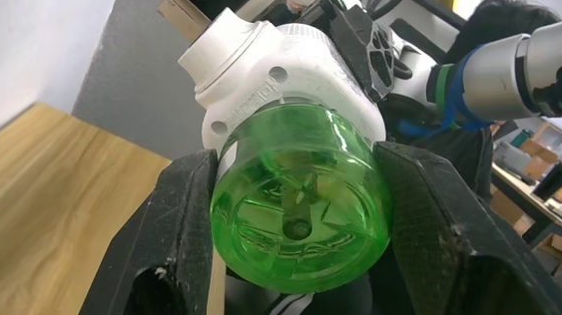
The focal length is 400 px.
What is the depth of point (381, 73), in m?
0.14
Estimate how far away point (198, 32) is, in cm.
13.1
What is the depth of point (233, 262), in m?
0.10
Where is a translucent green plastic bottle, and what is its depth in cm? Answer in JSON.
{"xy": [300, 204], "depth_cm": 9.5}
